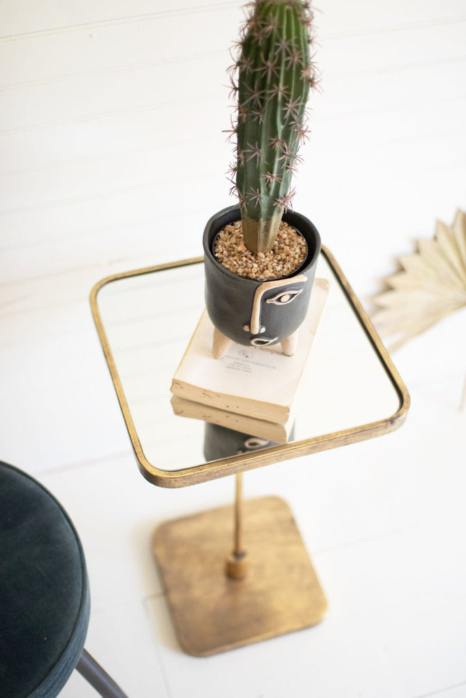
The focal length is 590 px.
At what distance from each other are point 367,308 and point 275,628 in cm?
76

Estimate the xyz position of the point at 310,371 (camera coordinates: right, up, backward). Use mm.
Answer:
(131, -39, -996)

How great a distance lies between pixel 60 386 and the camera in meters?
1.35

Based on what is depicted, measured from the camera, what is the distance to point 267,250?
0.76m

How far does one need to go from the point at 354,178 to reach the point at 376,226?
151 millimetres

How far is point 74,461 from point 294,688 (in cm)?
74

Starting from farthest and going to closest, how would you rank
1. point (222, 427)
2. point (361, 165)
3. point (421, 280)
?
1. point (421, 280)
2. point (361, 165)
3. point (222, 427)

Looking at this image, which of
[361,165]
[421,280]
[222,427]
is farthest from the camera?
[421,280]

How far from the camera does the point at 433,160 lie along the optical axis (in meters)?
1.15

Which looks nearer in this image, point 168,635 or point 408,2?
point 408,2

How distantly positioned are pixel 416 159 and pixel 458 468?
0.84m

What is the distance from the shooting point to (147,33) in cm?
85

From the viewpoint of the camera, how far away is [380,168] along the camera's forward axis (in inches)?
44.4

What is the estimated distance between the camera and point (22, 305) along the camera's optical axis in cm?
116

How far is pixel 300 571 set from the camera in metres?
1.37

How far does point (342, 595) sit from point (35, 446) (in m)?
0.82

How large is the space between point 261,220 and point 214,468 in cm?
34

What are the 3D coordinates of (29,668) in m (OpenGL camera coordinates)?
(-0.27, -0.42, -0.77)

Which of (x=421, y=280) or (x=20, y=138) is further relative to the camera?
(x=421, y=280)

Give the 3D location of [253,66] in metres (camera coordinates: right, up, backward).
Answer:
(0.02, 0.28, -0.59)

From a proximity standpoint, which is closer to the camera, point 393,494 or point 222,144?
point 222,144

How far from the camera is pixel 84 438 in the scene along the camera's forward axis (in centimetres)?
147

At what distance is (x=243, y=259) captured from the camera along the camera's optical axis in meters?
0.75
